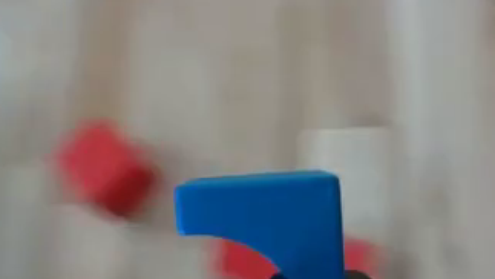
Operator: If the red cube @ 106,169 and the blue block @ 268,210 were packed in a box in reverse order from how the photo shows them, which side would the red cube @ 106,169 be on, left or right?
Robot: right
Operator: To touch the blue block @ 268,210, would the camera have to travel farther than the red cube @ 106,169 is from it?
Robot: no
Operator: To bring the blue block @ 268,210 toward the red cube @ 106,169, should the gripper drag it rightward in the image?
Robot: no
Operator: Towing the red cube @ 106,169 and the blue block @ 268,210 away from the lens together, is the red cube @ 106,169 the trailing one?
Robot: no
